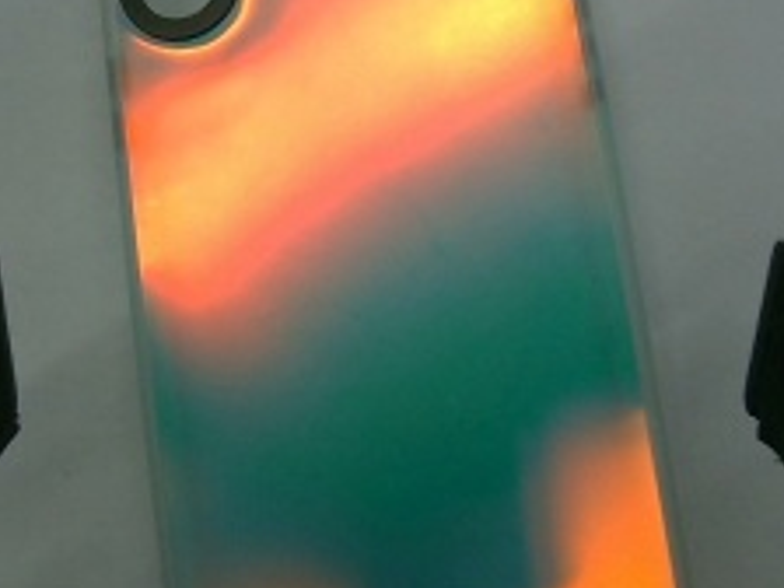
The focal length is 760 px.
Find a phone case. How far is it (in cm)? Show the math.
Location: (404, 446)
Edges: (131, 260), (614, 203)
Span in pixels = sqrt((614 - 131)^2 + (260 - 203)^2) = 486 px
Actual span: about 7.7 cm
Distance = focal length * actual span / span in pixels = 760 * 7.7 / 486 = 12.0 cm
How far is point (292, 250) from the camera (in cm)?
12.0
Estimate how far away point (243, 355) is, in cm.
11.9
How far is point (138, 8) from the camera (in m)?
0.127
